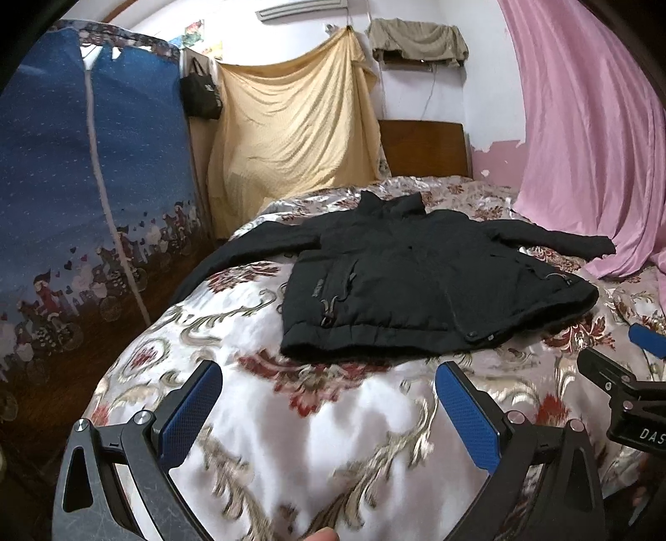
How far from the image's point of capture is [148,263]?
0.84m

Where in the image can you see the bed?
[312, 436]

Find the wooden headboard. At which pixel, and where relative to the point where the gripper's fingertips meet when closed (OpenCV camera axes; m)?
[423, 148], offset (0.727, -1.126, 1.541)

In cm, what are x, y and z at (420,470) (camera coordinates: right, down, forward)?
(5.8, 11.6, 12.7)

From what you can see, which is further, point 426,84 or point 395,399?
point 426,84

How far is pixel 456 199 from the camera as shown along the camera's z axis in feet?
3.49

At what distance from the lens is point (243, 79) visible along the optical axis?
4.402 ft

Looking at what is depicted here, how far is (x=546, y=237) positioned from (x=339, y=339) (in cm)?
65.6

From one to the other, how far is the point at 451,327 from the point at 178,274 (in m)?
1.13

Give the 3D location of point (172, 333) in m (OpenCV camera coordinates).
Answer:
(-0.203, 0.057, 0.284)

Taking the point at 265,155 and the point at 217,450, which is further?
the point at 265,155

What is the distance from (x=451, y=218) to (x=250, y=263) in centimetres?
56.2

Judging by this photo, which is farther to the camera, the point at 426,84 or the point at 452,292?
the point at 426,84

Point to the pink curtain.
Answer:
(583, 137)

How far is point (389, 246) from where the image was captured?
542 mm

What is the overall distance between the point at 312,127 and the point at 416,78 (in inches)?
41.08

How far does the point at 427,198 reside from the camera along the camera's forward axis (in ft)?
3.45

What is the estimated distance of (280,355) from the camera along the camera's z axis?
0.28 meters

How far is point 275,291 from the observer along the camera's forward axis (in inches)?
16.05

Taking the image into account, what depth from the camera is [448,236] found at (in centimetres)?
56.5
